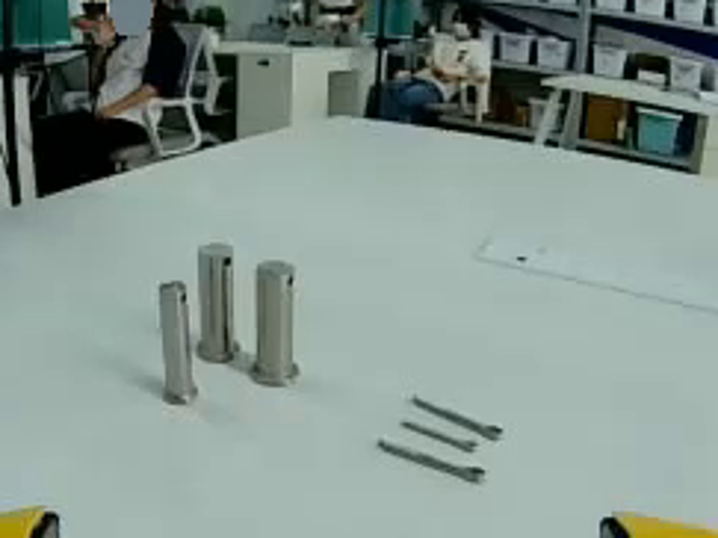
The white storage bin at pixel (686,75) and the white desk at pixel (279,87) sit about 3.299 metres from each other.
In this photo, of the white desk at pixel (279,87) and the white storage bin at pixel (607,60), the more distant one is the white storage bin.
